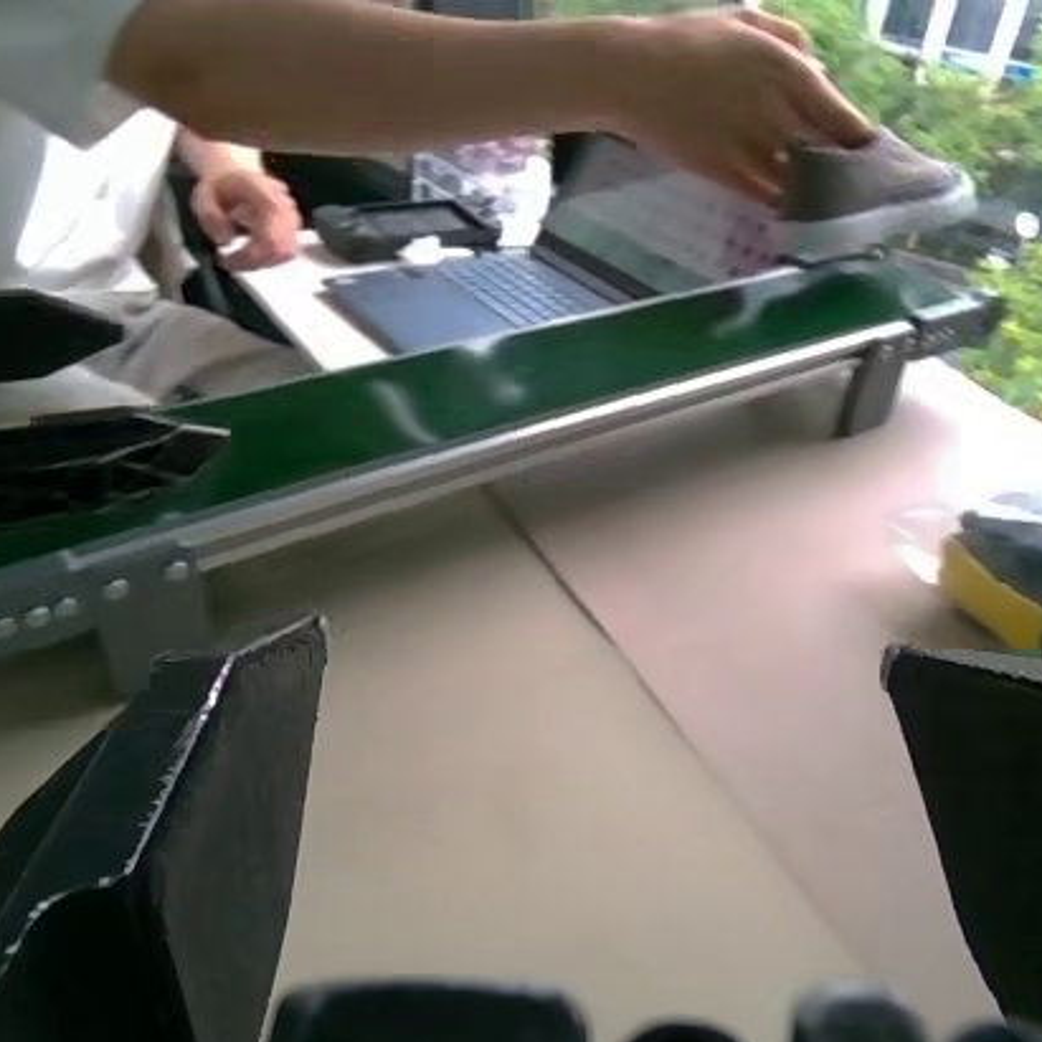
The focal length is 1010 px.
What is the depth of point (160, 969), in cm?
6.0
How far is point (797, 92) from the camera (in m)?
0.45
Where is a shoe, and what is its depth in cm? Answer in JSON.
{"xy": [850, 201], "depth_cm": 44.5}
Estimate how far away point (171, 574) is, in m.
0.35
